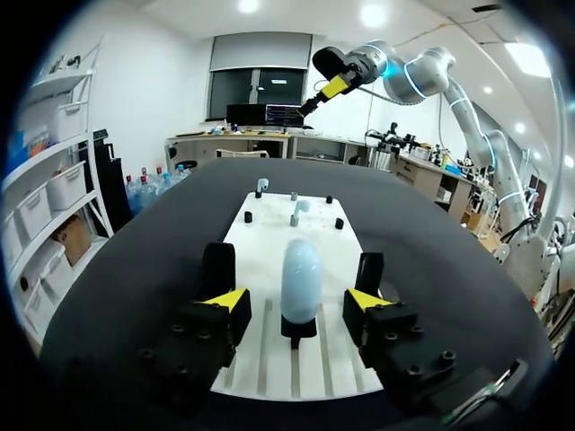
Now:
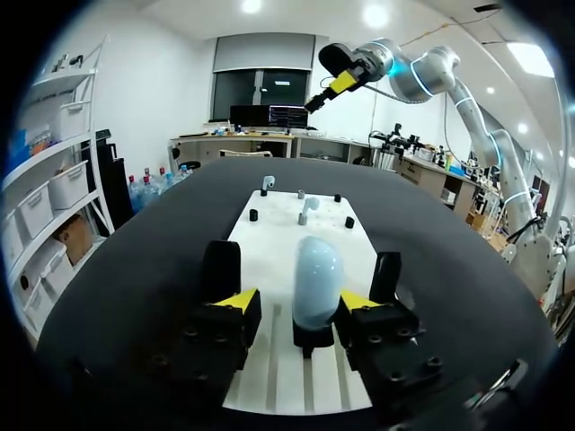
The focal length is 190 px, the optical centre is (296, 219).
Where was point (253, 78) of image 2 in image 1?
[250, 77]
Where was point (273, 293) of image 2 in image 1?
[265, 290]
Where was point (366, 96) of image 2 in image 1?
[361, 96]
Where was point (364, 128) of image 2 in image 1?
[360, 127]
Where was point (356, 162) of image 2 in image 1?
[352, 161]
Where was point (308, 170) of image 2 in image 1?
[302, 171]
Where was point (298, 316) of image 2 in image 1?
[286, 311]
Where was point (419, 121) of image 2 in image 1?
[415, 120]
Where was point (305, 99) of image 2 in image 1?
[301, 98]
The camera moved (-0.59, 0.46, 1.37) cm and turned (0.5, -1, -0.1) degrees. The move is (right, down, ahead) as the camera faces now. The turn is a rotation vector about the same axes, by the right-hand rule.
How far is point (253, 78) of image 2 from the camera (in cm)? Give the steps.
Same point in image 1: (250, 77)
Lens distortion: too large to triangulate
Depth by eye ≈ 224.7 cm
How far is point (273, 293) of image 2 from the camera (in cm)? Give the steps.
Same point in image 1: (265, 290)
Lens distortion: small
With the camera's turn undone = (265, 290) rotated by (-0.5, 1, 0.1) degrees = (268, 292)
Parallax in x = 268 − 273 = -5 px, too small to triangulate
Depth by eye ≈ 13.6 cm
